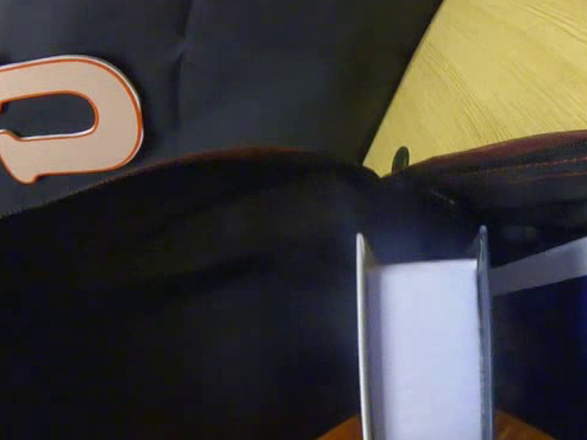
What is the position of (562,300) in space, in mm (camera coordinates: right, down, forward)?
(118, 40, 137)

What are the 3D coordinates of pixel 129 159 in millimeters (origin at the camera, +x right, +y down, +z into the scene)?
(-282, -115, 599)

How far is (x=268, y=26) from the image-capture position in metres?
0.450

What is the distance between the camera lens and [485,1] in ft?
1.037

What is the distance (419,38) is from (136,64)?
396 millimetres

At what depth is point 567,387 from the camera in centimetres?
12.2

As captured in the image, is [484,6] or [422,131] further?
[422,131]

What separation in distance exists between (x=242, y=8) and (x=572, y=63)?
1.271 ft

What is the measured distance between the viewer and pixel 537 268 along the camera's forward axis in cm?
15.7

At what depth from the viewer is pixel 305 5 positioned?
1.398 feet

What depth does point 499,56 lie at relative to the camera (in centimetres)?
28.8

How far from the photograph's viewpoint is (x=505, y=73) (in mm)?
278

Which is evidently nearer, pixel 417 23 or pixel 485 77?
pixel 485 77

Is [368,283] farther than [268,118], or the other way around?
[268,118]

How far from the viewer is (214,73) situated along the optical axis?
50.2 centimetres

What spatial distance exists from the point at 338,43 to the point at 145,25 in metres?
0.268

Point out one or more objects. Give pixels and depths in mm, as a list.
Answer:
- white book (423, 409): 90 mm

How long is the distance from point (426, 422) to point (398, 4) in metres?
0.522
